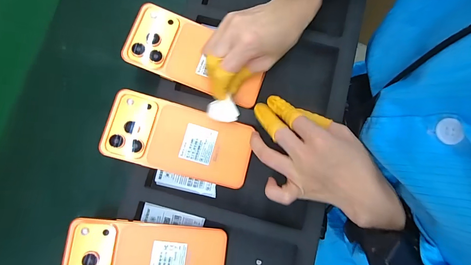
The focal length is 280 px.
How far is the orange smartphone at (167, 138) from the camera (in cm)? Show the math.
Edges: (107, 118), (250, 159)
True span across the view: about 16.8 cm
Apparent span = sqrt((250 - 107)^2 + (159 - 118)^2) = 149 px
Depth = focal length * true span / apparent span = 280 * 16.8 / 149 = 31.6 cm
